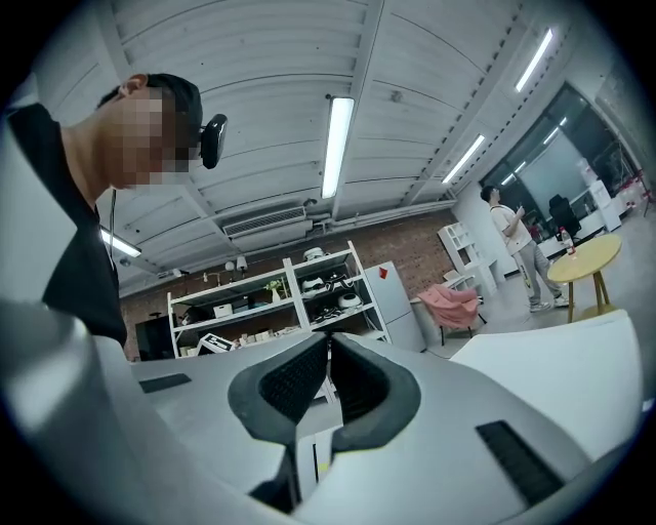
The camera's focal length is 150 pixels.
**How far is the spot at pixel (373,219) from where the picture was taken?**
Around 3.222 m

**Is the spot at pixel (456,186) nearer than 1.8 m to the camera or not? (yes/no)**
No

